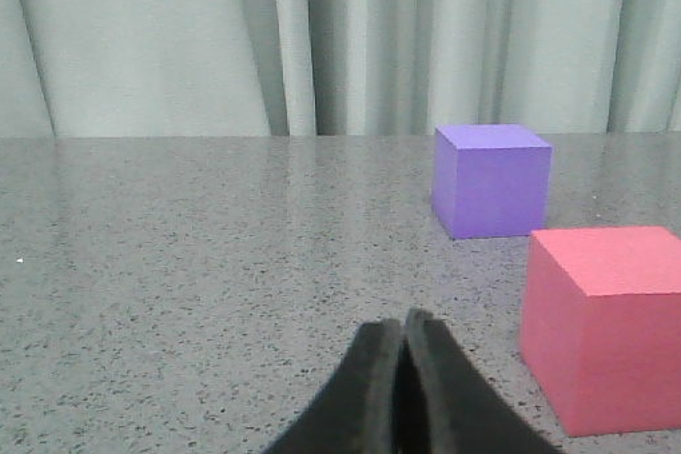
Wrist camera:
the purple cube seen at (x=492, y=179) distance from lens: 15.8 inches
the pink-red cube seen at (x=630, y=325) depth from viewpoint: 9.0 inches
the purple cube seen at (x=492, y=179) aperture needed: 3.1 inches
